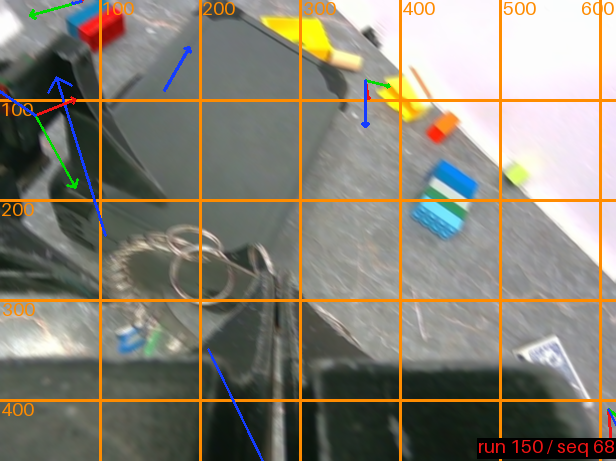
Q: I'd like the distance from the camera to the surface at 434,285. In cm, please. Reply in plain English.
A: The camera depth at the surface at 434,285 is 58.7 cm.
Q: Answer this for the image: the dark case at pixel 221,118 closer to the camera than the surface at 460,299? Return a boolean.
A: true
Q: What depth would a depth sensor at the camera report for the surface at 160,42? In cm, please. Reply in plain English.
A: Seen from the camera, the surface at 160,42 lies at a depth of 60.8 cm.
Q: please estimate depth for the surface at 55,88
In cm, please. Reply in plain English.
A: The picture puts the surface at 55,88 at a depth of 25.6 cm.
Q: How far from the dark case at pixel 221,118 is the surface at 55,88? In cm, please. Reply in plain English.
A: The actual distance between the surface at 55,88 and the dark case at pixel 221,118 is close to 21.5 cm.
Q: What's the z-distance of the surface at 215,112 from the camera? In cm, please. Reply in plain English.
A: The camera is separated from the surface at 215,112 by 45.9 cm.
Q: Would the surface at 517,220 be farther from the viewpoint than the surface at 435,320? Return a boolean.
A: true
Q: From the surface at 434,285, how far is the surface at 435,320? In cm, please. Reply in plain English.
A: distance from the surface at 434,285 to the surface at 435,320 is roughly 4.8 cm
